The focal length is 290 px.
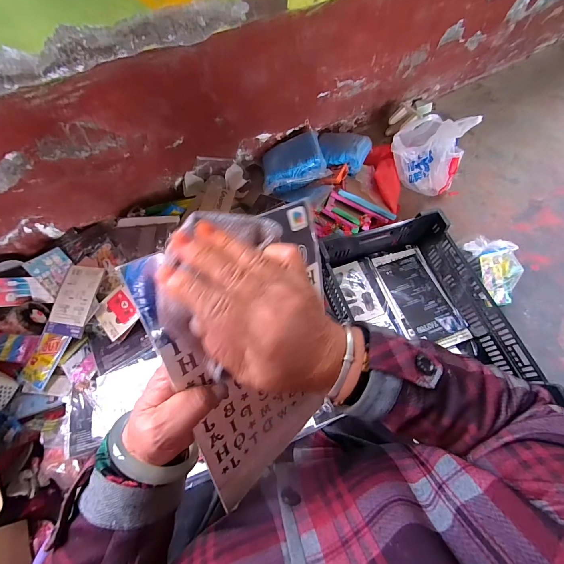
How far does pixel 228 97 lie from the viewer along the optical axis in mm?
837

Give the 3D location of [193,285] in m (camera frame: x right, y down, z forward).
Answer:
(-0.054, 0.002, 0.183)

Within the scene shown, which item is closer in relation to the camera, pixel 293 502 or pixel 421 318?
pixel 293 502

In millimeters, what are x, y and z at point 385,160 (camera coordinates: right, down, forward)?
(414, -486, 1142)

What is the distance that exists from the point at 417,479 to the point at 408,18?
1.337m

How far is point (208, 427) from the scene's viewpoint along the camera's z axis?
0.252m

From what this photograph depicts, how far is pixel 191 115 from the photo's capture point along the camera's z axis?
82.5 centimetres

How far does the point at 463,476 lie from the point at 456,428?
4.0 cm

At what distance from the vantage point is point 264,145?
1.059m

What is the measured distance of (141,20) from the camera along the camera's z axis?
59.5cm

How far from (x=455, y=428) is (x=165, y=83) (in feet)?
2.925

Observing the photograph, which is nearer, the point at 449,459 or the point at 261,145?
the point at 449,459

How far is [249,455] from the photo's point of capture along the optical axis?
303 millimetres

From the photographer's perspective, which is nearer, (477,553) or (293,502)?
(477,553)

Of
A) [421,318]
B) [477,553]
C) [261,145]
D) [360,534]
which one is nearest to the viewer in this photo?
[477,553]

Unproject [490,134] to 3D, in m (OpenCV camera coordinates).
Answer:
(1.044, -0.742, 1.417)

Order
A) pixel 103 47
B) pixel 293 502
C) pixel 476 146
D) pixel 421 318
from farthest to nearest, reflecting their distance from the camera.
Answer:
pixel 476 146 > pixel 421 318 > pixel 103 47 > pixel 293 502

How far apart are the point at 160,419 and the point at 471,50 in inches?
74.48

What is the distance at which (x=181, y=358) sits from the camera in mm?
214

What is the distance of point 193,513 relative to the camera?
1.199 ft

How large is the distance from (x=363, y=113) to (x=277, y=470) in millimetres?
1331

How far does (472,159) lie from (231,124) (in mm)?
1061

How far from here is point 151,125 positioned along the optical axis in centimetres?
78.6
